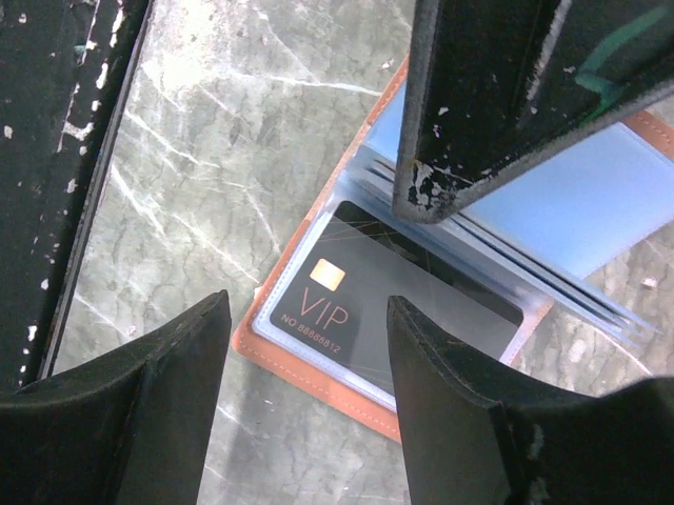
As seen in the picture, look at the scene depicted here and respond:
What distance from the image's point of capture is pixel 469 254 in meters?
0.181

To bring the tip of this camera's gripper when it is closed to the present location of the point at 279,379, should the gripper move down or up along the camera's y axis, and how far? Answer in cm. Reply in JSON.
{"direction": "down", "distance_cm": 3.4}

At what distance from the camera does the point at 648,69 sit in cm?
8.4

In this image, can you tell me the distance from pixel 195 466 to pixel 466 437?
7.4 cm

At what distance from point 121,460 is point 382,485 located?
0.507ft

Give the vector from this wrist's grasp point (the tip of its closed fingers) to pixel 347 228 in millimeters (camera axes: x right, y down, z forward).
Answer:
(14, -27, 31)

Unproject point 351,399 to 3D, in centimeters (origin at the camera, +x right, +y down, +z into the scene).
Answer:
(0.6, 6.1, 19.1)

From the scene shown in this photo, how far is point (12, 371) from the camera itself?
17.9cm

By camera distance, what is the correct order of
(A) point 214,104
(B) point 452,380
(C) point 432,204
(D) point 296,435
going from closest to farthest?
(B) point 452,380
(C) point 432,204
(A) point 214,104
(D) point 296,435

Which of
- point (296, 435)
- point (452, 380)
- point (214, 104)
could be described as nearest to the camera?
point (452, 380)

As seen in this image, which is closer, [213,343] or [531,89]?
[531,89]

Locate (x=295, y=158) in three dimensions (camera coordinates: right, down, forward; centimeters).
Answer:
(-1.6, -3.6, 17.6)

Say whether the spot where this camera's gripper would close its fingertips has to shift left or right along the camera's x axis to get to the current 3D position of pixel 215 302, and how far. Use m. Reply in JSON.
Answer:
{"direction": "left", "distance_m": 0.026}

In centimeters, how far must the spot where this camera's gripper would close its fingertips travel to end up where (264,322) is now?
4.1

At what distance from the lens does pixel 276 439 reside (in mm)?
192

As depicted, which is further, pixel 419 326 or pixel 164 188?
pixel 164 188

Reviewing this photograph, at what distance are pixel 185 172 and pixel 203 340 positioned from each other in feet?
0.267

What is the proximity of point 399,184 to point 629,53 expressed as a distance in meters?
0.051

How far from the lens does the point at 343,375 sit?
0.190 meters

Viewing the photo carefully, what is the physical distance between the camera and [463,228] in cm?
15.1

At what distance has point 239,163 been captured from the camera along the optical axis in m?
0.175

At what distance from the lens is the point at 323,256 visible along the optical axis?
0.597ft

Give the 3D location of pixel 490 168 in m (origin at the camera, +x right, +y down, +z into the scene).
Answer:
(0.034, -0.019, 0.103)

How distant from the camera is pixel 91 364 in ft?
0.289

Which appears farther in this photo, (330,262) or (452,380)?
(330,262)
